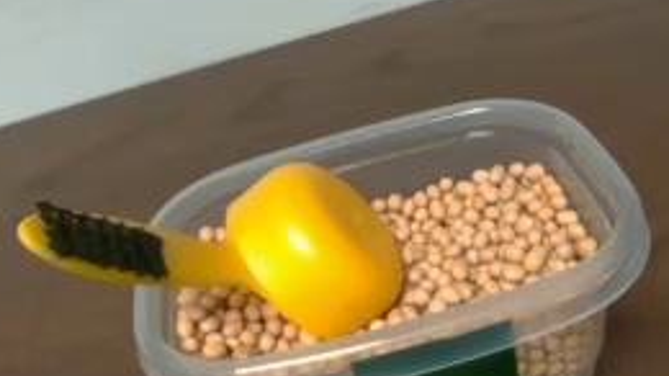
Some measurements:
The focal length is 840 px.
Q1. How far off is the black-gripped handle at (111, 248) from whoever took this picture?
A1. 0.202 metres.

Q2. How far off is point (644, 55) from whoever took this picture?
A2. 0.474 metres.

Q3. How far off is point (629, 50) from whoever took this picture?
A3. 0.484 metres.

